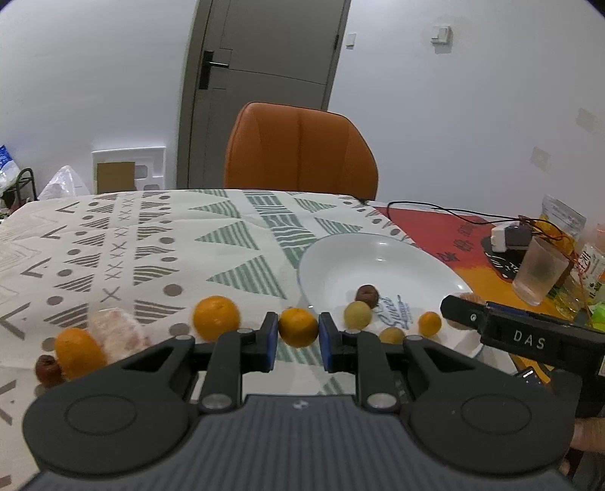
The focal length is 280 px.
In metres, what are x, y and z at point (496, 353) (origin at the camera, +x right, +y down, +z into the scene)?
(0.222, 0.115, 0.247)

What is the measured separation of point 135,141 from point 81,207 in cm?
126.1

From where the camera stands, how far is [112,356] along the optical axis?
163mm

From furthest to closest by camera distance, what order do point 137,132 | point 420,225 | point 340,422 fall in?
1. point 137,132
2. point 420,225
3. point 340,422

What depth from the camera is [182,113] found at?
1342mm

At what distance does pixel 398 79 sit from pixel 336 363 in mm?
1334

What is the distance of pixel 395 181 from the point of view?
117.8 cm

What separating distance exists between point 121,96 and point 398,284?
1.641 metres

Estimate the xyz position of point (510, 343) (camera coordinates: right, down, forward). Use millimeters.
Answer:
(127, 56, 129)

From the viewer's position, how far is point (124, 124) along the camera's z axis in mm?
1237

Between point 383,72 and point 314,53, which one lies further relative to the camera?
point 314,53

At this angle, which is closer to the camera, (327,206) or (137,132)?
(327,206)

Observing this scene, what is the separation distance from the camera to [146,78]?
1.150 meters

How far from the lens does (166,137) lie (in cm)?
138.3

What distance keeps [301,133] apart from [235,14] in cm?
109.7

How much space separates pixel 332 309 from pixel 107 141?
1645 millimetres

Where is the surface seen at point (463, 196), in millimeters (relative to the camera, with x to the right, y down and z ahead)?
(570, -196, 857)

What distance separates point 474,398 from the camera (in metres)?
0.053

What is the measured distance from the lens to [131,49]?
1.010 m

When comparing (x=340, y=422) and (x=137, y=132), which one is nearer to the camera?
(x=340, y=422)

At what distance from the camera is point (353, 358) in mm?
97

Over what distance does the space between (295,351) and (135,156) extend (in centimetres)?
158.3

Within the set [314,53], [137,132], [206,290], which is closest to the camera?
[206,290]
